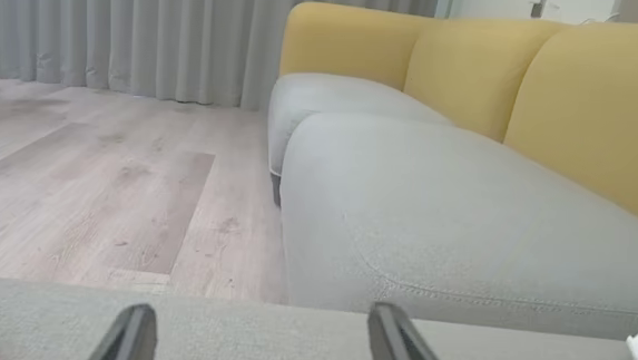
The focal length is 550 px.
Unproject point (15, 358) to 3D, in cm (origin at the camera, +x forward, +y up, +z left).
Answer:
(28.3, -10.0, 17.4)

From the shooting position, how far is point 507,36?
1.825 metres

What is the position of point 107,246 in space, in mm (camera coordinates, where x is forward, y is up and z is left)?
(1296, -161, 523)

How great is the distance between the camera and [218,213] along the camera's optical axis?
1651 mm

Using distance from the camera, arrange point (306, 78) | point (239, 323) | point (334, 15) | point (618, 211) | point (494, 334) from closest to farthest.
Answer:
point (239, 323)
point (494, 334)
point (618, 211)
point (306, 78)
point (334, 15)

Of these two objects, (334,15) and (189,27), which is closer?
(334,15)

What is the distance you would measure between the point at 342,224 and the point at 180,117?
248.0cm

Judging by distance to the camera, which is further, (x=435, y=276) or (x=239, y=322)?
(x=435, y=276)

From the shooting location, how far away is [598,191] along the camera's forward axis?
3.895 ft

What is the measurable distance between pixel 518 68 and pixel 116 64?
105.36 inches

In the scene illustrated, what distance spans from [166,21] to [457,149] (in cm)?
278.2

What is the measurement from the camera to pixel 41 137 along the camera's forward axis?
218.4cm

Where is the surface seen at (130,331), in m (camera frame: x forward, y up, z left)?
(0.089, -0.026, 0.033)

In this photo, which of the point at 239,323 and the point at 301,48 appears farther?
the point at 301,48

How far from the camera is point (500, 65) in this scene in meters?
1.775

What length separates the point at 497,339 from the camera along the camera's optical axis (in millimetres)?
406

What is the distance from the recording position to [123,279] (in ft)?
3.763

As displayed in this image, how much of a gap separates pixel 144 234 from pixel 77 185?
43.8 centimetres

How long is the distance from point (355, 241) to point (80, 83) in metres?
3.371

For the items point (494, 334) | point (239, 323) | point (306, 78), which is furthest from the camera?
point (306, 78)

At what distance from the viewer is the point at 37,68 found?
11.492ft

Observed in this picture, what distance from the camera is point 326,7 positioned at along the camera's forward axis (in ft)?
9.380

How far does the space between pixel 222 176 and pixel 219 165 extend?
164 millimetres
